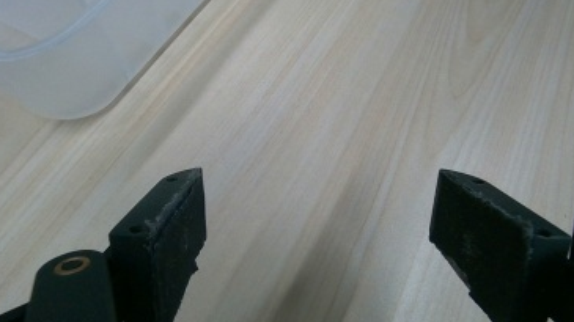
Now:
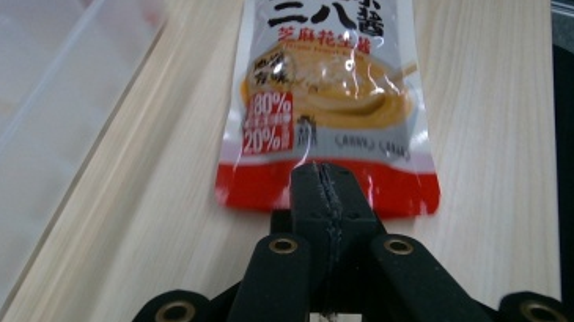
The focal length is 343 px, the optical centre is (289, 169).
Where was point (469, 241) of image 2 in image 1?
[517, 100]
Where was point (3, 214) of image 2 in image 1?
out of view
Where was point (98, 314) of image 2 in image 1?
[221, 79]
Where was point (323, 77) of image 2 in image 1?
out of view
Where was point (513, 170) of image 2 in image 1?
[561, 63]
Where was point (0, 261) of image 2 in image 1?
[173, 5]
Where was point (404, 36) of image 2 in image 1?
out of view
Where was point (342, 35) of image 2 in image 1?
out of view
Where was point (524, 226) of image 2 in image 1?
[563, 101]
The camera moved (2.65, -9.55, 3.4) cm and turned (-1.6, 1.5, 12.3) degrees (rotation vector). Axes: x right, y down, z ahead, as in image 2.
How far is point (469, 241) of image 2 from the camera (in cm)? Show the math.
Same point in image 1: (517, 100)
Lens distortion: small
Without the rotation = (517, 100) rotated by (1.6, -1.5, -12.3) degrees = (485, 45)
Parallax in y = 45 − 241 = -196 px
Pixels from centre = 45 − 169 = -124 px
Depth = (focal length × move down − pixels from centre × move ahead) ÷ parallax = (343 × (-9.55) − (-124) × 3.4) ÷ (-196) = (-3275.65 − (-421.6)) ÷ (-196) = -2854.05 ÷ (-196) = 14.6 cm
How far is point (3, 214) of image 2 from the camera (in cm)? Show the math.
Same point in image 1: out of view, so can't triangulate
Estimated depth ≈ 10.9 cm
